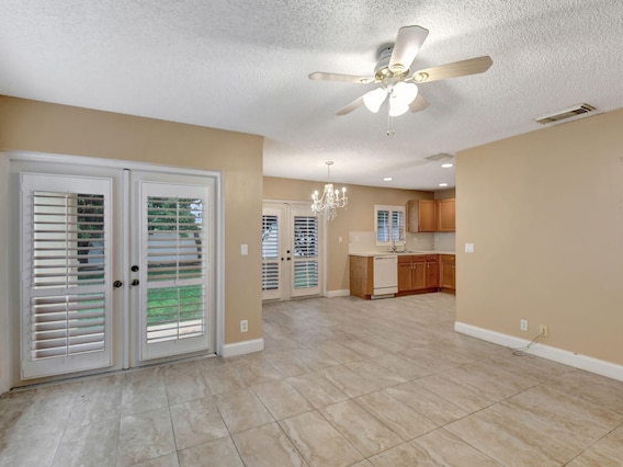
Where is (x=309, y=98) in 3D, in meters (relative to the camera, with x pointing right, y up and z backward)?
(-0.02, 1.16, -2.64)

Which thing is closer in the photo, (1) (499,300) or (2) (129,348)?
(2) (129,348)

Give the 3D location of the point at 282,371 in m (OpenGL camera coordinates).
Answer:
(-0.29, -1.37, -3.04)

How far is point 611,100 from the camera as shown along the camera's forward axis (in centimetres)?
277

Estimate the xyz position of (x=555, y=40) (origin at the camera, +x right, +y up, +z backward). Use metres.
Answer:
(1.46, 1.16, -1.90)

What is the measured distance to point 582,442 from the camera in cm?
206

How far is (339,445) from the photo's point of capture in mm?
1973

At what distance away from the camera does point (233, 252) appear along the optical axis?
343cm

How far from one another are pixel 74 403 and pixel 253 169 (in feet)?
8.88

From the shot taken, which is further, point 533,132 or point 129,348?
point 533,132

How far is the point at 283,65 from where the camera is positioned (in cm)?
213

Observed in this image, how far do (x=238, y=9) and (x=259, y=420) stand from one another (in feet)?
8.58

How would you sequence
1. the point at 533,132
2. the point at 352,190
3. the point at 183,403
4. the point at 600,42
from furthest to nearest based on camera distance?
1. the point at 352,190
2. the point at 533,132
3. the point at 183,403
4. the point at 600,42

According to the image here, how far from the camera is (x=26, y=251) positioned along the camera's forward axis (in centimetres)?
258

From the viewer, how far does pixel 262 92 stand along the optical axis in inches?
100

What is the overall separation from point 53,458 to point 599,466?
323 centimetres

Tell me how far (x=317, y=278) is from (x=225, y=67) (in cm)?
500

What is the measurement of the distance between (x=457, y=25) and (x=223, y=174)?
8.14ft

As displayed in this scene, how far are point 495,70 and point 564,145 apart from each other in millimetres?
1732

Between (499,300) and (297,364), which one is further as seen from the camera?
(499,300)

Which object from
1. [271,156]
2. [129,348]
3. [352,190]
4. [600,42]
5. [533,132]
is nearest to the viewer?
[600,42]

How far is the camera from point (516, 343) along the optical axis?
3.71m

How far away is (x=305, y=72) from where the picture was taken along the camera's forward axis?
7.37 ft
